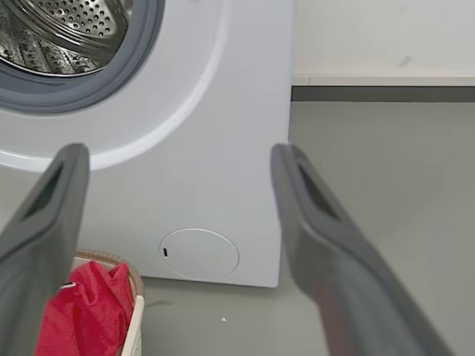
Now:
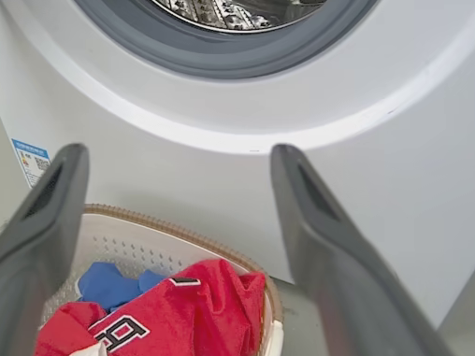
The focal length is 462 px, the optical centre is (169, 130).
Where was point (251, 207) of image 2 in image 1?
[113, 216]
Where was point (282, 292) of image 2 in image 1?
[158, 289]
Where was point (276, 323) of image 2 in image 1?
[138, 298]
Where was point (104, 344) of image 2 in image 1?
out of view
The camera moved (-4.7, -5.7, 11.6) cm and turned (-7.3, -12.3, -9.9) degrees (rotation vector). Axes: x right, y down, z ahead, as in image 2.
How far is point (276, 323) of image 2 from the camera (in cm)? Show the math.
Same point in image 1: (138, 298)
Lens distortion: small
Without the rotation = (138, 298) rotated by (7.3, 12.3, 9.9) degrees = (214, 235)
Disparity in y = 235 - 323 = -88 px
Pixels from centre = 235 - 130 = 105 px
Depth = (focal length * move down - pixels from centre * move ahead) / disparity = (462 * (-5.7) - 105 * 11.6) / (-88) = (-2633.4 - 1218) / (-88) = -3851.4 / (-88) = 43.8 cm
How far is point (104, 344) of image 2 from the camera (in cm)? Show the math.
Same point in image 1: out of view, so can't triangulate
Estimated depth ~ 45.4 cm
